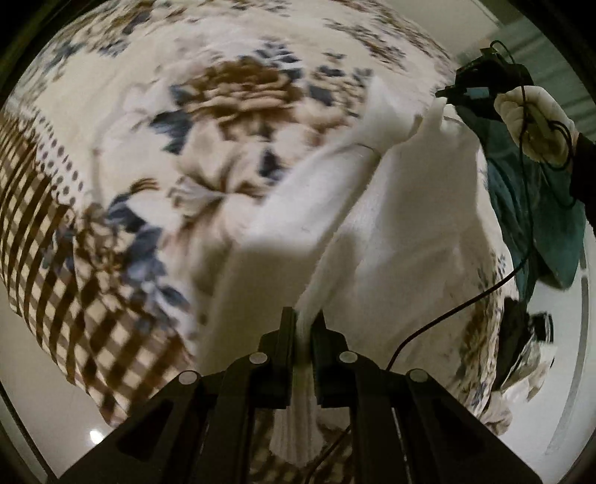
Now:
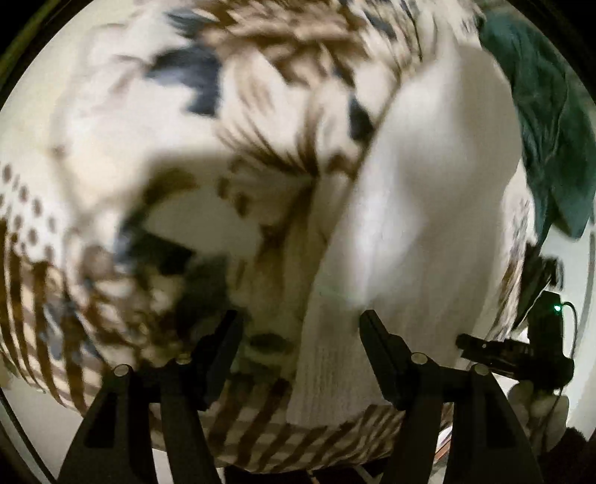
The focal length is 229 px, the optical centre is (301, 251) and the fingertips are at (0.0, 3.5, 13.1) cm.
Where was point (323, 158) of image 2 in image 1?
[233, 184]
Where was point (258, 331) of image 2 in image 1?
[168, 284]
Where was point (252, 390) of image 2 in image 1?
[152, 332]
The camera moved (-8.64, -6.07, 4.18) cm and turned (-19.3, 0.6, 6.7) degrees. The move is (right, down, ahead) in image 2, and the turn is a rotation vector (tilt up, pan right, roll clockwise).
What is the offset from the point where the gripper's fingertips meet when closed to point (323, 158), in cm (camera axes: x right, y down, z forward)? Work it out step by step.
In image 1: (233, 184)
Lens distortion: too large to triangulate
Depth by eye ≈ 12.4 cm
Right of the camera ≈ 1.3 cm
Down from the camera ≈ -5.3 cm
Offset = (right, down, depth) − fingertips = (1.3, -5.3, 12.4) − (0.0, 3.5, 13.1) = (1.3, -8.8, -0.7) cm
Would the fingertips close on that exact spot? no
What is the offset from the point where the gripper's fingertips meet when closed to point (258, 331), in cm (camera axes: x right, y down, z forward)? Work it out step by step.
In image 1: (168, 284)
Lens distortion: large, but it has little effect on this depth
Corrected for the turn = (168, 284) rotated by (19.3, -0.6, -6.7) degrees = (165, 222)
Disparity in y = 222 − 331 = -109 px
Pixels from centre = 222 − 251 = -29 px
Depth = (focal length × move down − pixels from centre × move ahead) / disparity = (229 × (-6.07) − (-29) × 4.18) / (-109) = (-1390.03 − (-121.22)) / (-109) = -1268.81 / (-109) = 11.6 cm
Right of the camera ≈ -2.3 cm
Down from the camera ≈ 4.3 cm
Offset = (right, down, depth) − fingertips = (-2.3, 4.3, 11.6) − (0.0, 3.5, 13.1) = (-2.3, 0.8, -1.5) cm
Would the fingertips close on that exact spot? maybe
